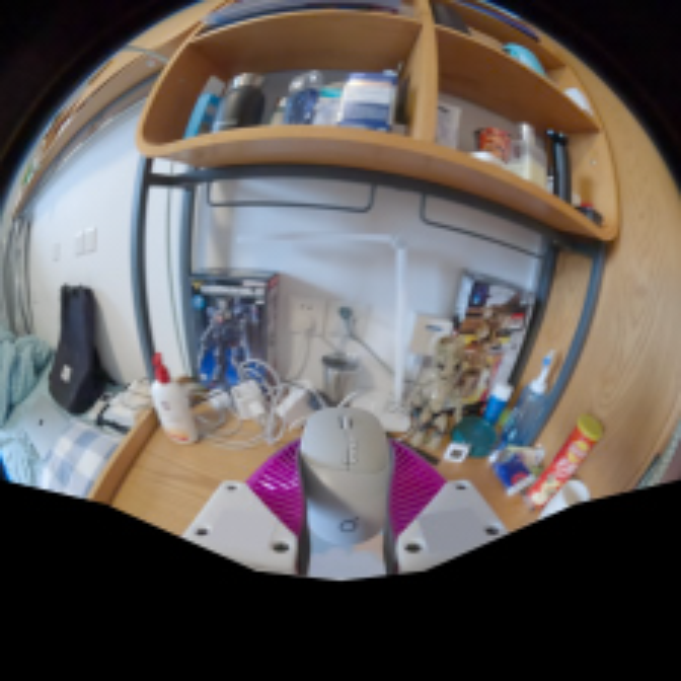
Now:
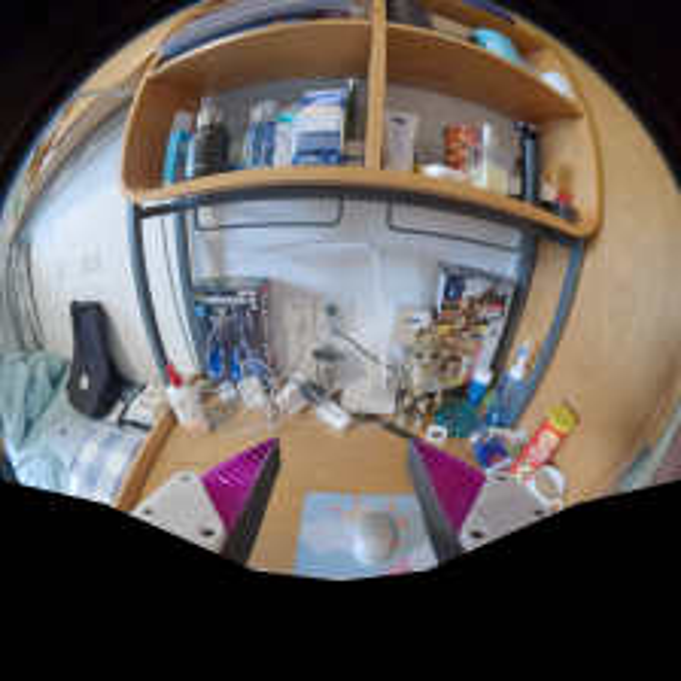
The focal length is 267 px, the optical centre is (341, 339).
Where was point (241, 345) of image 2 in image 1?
[241, 344]
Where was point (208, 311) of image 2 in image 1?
[207, 303]
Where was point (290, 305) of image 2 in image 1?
[299, 305]
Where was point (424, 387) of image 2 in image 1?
[443, 402]
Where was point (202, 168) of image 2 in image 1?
[233, 124]
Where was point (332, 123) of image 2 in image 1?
[383, 96]
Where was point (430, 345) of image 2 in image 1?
[453, 354]
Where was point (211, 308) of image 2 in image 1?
[211, 299]
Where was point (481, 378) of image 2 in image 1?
[500, 393]
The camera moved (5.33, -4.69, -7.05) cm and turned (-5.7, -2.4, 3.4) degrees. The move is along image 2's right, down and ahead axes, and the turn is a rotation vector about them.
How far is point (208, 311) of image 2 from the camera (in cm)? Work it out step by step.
In image 1: (207, 303)
Lens distortion: too large to triangulate
Depth by eye ≈ 59.7 cm
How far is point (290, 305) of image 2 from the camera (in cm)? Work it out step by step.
In image 1: (299, 305)
Lens distortion: small
Without the rotation = (299, 305) rotated by (5.7, 2.4, -3.4) degrees = (307, 280)
Parallax in y = 280 - 305 = -25 px
Pixels from centre = 280 - 339 = -59 px
Depth = (focal length * move down - pixels from centre * move ahead) / parallax = (267 * (-4.69) - (-59) * (-7.05)) / (-25) = (-1252.23 - 415.95) / (-25) = -1668.18 / (-25) = 66.7 cm
